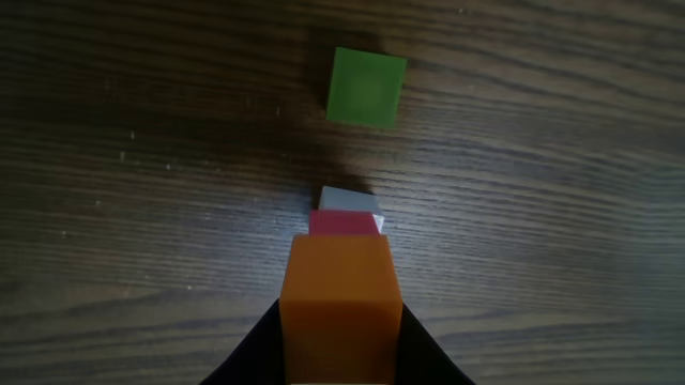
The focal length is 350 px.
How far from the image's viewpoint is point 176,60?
0.145 meters

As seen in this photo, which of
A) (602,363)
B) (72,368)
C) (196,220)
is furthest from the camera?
(602,363)

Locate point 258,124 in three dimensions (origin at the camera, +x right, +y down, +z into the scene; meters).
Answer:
(-0.034, -0.031, 0.155)

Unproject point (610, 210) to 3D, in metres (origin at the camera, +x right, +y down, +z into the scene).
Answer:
(0.144, 0.009, 0.180)

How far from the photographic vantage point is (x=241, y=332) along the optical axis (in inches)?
7.48

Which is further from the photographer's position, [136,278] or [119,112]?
[136,278]

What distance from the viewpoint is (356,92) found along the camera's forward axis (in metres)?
0.127

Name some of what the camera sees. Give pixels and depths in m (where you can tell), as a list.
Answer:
- pale grey cube (348, 200): 0.157 m
- orange cube (341, 272): 0.081 m
- red cube (343, 222)
- green cube (365, 88): 0.126 m
- table (535, 214): 0.178 m

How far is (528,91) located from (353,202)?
95mm

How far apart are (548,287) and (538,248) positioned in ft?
0.087

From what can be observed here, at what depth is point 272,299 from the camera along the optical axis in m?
0.184

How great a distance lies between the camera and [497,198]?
174 mm

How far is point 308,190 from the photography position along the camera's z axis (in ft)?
0.546

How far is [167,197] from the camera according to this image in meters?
0.163

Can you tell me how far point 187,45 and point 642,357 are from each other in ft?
1.013

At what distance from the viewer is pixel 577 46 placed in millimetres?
153

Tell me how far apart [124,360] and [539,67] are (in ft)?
0.853

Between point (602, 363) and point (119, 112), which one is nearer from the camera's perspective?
point (119, 112)
